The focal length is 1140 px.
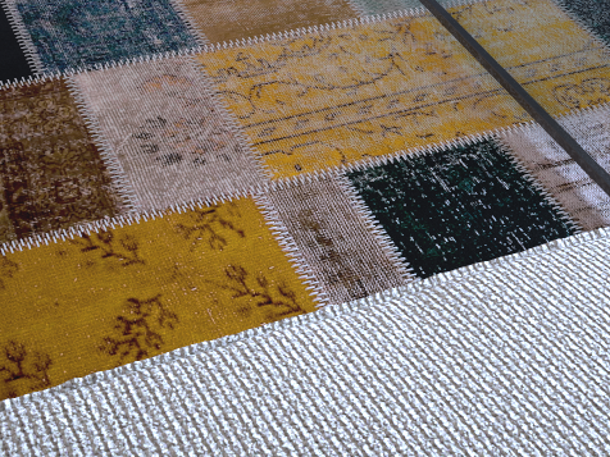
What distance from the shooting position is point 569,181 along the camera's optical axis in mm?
1396

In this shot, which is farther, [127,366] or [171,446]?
[127,366]

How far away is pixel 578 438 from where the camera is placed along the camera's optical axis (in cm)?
63

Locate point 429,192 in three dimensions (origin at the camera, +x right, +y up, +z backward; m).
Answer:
(0.15, 0.04, -1.36)

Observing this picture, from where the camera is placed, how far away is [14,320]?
1165mm

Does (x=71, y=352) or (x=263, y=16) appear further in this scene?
(x=263, y=16)

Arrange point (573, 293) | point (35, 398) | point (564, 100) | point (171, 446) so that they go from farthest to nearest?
point (564, 100), point (573, 293), point (35, 398), point (171, 446)

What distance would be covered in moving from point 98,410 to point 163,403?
4cm

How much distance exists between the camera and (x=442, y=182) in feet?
4.52

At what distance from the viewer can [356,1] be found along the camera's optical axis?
1682 mm

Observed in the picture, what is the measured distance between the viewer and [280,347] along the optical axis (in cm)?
70

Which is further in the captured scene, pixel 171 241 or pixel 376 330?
pixel 171 241

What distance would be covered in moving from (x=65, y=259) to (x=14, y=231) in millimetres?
74

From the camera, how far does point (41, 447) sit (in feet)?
2.07

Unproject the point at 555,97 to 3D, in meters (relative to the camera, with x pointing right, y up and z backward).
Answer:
(0.34, 0.18, -1.53)

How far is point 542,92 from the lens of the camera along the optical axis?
5.04 ft

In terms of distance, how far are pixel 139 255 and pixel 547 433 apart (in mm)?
698

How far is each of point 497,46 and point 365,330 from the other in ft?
3.24

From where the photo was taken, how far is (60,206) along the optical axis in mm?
1297

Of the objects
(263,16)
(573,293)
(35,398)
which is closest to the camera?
(35,398)

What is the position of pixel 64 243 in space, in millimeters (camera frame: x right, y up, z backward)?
(-261, -16, -1252)

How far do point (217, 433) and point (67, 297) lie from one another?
59 cm

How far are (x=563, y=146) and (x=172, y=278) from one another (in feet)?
1.74
